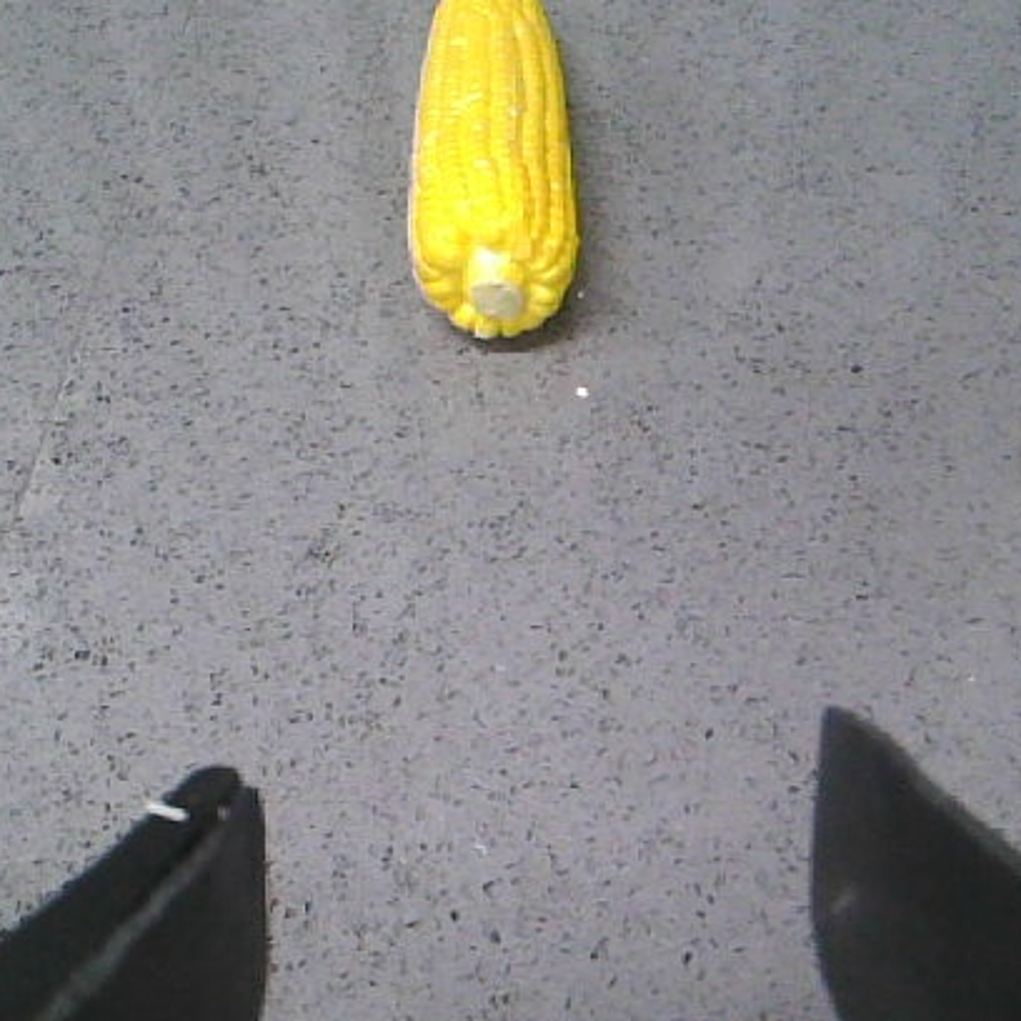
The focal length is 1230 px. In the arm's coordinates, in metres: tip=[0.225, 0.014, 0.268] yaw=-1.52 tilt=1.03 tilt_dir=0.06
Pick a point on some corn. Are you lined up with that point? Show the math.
Corn: at (494, 241)
Going straight down, the gripper lands: below the picture
Offset right in the picture ≈ -0.015 m
Offset up in the picture ≈ 0.226 m
Picture right, in the arm's axes = (cos(yaw), sin(yaw)) = (cos(-1.52), sin(-1.52)) = (0.051, -0.999)
Picture up, in the arm's axes = (-sin(yaw), cos(yaw)) = (0.999, 0.051)
Move = offset right × picture right + offset up × picture up = -0.015 × (0.051, -0.999) + 0.226 × (0.999, 0.051) = (0.225, 0.027) m
Target = tip + move = (0.225, 0.014) + (0.225, 0.027) = (0.450, 0.041) m
Distance to move = √(0.225² + 0.027²) = 0.227 m
Lined up (within 0.02 m)? 0.227 ≥ 0.02, so no
